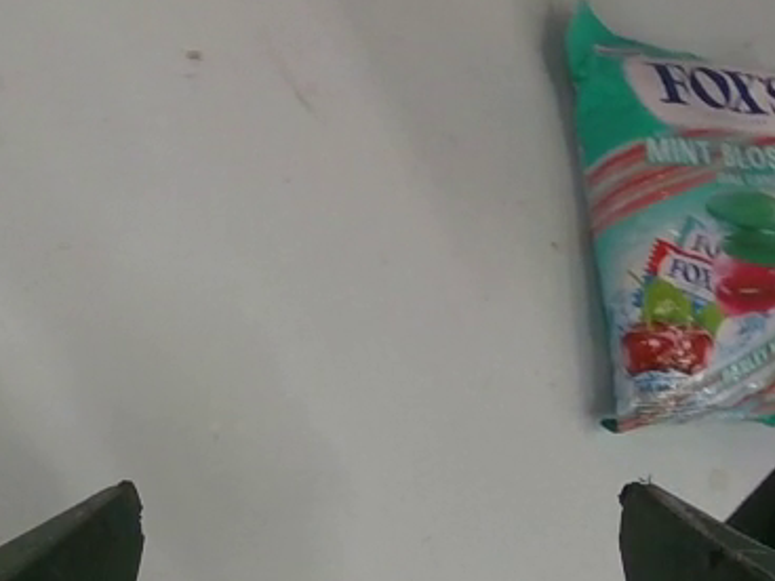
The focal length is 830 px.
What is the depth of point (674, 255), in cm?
29.9
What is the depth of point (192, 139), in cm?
24.8
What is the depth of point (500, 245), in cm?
29.9
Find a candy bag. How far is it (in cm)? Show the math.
Location: (731, 295)
Edge pixels: (702, 60), (745, 418)
Size in pixels = √((745 - 702)² + (418 - 60)²) = 361 px
Real size ≈ 14.2 cm
Depth = focal length · real size / size in pixels = 830 · 14.2 / 361 = 32.6 cm
